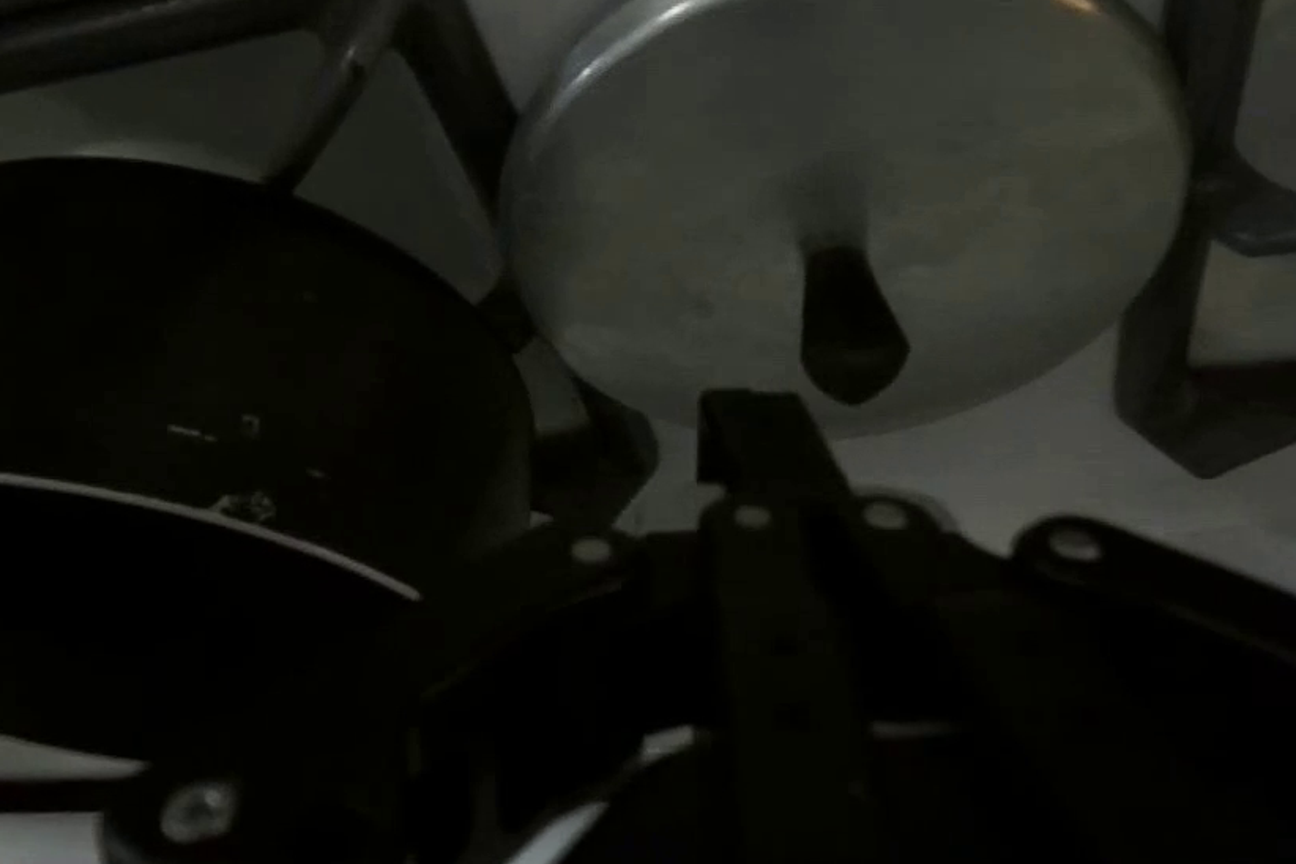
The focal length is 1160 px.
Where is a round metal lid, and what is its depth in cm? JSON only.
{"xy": [954, 112], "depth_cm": 23.9}
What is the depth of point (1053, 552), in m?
0.119
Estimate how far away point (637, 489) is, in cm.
39.9
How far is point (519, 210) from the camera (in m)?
0.268
